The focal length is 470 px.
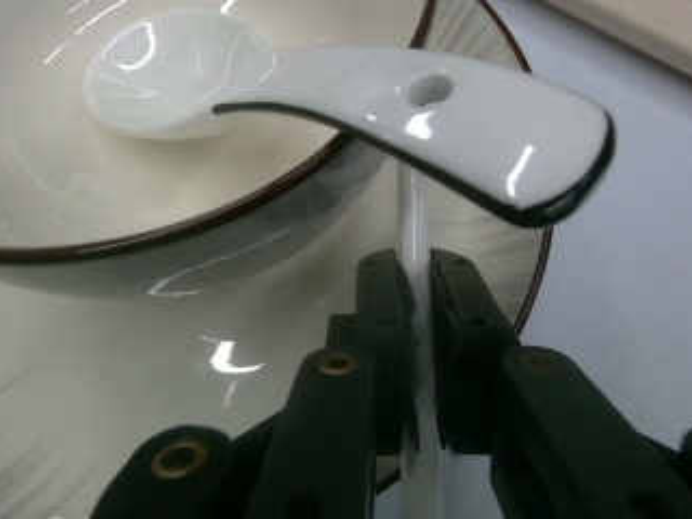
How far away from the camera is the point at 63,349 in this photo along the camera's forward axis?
12.4 cm

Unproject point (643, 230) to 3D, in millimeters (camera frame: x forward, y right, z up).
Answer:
(138, 90, 9)

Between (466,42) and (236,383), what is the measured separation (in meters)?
0.11

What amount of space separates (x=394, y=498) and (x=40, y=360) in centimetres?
9.6

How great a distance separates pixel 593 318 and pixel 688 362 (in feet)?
0.09

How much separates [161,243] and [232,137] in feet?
0.26

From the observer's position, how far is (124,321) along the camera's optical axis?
0.13 m

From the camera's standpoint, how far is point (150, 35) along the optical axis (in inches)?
4.91

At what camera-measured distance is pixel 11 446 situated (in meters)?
0.11

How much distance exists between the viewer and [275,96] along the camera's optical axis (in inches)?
2.86

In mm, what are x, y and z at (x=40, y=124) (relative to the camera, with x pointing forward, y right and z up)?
(117, -75, 33)

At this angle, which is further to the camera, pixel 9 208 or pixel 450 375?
pixel 9 208

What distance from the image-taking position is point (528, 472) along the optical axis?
0.206 ft

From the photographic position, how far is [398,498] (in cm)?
9.3

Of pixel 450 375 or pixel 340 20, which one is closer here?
pixel 450 375

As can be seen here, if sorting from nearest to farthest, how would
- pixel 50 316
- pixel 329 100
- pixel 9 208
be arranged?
pixel 329 100 → pixel 9 208 → pixel 50 316

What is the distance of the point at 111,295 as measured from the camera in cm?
8.2
